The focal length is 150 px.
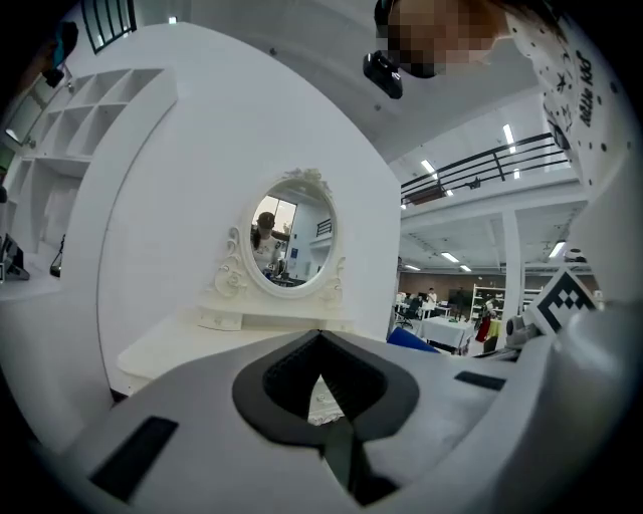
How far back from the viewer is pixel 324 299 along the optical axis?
2.675ft

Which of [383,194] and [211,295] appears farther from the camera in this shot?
[383,194]

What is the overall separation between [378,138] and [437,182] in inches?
80.84

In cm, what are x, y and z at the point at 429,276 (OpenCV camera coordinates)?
(485.2, 86.5, 590.0)

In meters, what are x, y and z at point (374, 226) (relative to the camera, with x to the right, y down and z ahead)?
(0.393, -0.226, 1.064)

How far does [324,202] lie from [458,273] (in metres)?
7.37

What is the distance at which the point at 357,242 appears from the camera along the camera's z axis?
95.6 cm

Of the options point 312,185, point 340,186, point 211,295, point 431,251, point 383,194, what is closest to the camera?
point 211,295

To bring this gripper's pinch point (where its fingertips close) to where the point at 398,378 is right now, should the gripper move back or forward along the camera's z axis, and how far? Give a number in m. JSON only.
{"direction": "back", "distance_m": 0.064}

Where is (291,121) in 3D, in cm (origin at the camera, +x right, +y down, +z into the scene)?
(-18.4, -87.6, 78.2)

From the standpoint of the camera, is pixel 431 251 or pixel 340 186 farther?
pixel 431 251

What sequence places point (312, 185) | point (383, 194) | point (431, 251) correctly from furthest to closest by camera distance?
point (431, 251) > point (383, 194) > point (312, 185)

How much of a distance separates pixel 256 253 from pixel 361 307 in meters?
0.72

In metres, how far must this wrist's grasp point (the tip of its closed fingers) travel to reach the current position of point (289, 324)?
0.62

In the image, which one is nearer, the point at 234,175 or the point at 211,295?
the point at 211,295

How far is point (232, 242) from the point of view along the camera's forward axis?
0.61 metres

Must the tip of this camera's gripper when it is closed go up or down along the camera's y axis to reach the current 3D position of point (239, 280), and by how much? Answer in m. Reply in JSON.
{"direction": "down", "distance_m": 0.050}

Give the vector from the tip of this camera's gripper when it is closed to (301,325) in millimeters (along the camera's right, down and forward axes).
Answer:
(-95, 271, 569)

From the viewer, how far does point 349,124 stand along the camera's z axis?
41.11 inches

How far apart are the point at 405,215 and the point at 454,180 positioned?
1.41 m

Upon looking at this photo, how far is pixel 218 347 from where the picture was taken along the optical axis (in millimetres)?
374

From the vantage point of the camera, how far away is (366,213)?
1.02 meters

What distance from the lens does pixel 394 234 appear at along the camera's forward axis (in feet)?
3.98

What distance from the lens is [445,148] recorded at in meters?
3.00

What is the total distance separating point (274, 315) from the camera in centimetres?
58.9

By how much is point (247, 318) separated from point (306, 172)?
0.78m

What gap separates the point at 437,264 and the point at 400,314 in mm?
2590
